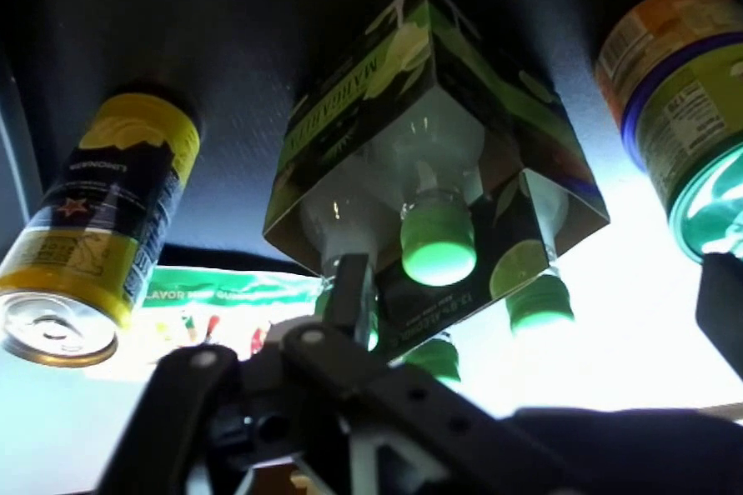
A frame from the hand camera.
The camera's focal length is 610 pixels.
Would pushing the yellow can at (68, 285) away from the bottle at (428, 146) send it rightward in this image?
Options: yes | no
no

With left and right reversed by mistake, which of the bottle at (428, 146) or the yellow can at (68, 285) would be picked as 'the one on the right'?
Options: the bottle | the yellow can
the yellow can

